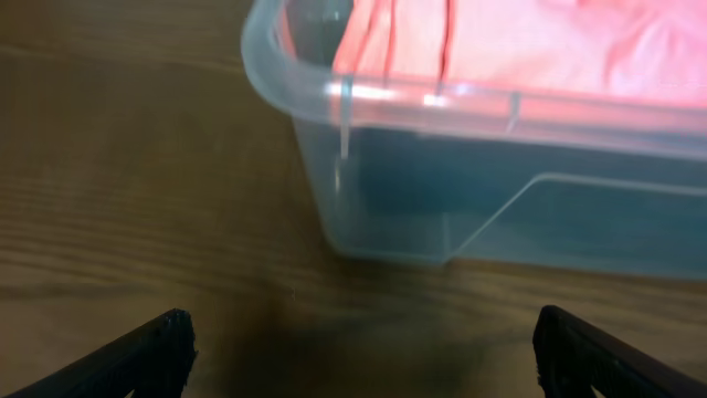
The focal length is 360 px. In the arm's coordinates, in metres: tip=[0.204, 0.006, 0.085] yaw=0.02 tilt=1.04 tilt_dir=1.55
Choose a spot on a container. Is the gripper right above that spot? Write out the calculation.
Container: pixel (403, 199)
Going straight down, the gripper lands at: (340, 376)
Error right in the picture ≈ 0.022 m
Error up in the picture ≈ 0.059 m
Picture right, in the arm's axes = (cos(yaw), sin(yaw)) = (cos(0.02), sin(0.02)) = (1.000, 0.020)
Picture up, in the arm's axes = (-sin(yaw), cos(yaw)) = (-0.020, 1.000)
Move = error right × picture right + error up × picture up = 0.022 × (1.000, 0.020) + 0.059 × (-0.020, 1.000) = (0.021, 0.059) m
Goal = tip + move = (0.204, 0.006) + (0.021, 0.059) = (0.225, 0.065) m
Distance to move = √(0.021² + 0.059²) = 0.063 m
Lined up (within 0.02 m)? 0.063 ≥ 0.02, so no
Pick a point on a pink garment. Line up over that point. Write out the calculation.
Pink garment: pixel (552, 44)
Going straight down, the gripper lands at: (340, 376)
Error right in the picture ≈ 0.072 m
Error up in the picture ≈ 0.097 m
Picture right, in the arm's axes = (cos(yaw), sin(yaw)) = (cos(0.02), sin(0.02)) = (1.000, 0.020)
Picture up, in the arm's axes = (-sin(yaw), cos(yaw)) = (-0.020, 1.000)
Move = error right × picture right + error up × picture up = 0.072 × (1.000, 0.020) + 0.097 × (-0.020, 1.000) = (0.070, 0.098) m
Goal = tip + move = (0.204, 0.006) + (0.070, 0.098) = (0.274, 0.104) m
Distance to move = √(0.070² + 0.098²) = 0.120 m
Already lined up (within 0.02 m)? 0.120 ≥ 0.02, so no
